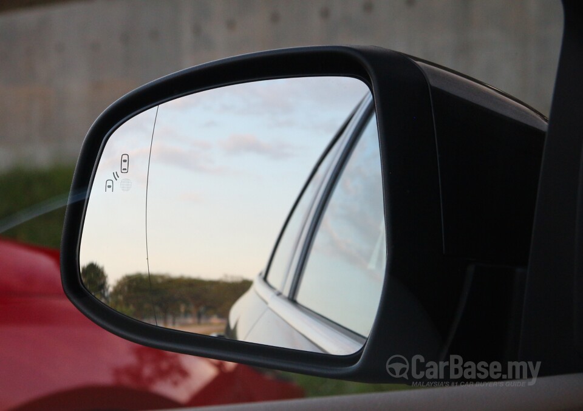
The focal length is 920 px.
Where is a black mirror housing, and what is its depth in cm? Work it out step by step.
Position in the image: (403, 195)
Opposite edges: (64, 235), (534, 184)
Size in the image = sqrt((534 - 64)**2 + (235 - 184)**2) = 473 px
Real size ~ 22.0 cm
Depth = focal length * real size / size in the image = 920 * 22.0 / 473 = 42.8 cm
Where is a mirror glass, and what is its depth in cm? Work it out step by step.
Position in the image: (235, 213)
Opposite edges: (79, 249), (378, 181)
Size in the image = sqrt((378 - 79)**2 + (249 - 181)**2) = 307 px
Real size ~ 19.5 cm
Depth = focal length * real size / size in the image = 920 * 19.5 / 307 = 58.4 cm
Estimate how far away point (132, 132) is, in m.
0.557
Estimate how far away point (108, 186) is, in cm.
52.3
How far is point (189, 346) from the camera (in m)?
0.501
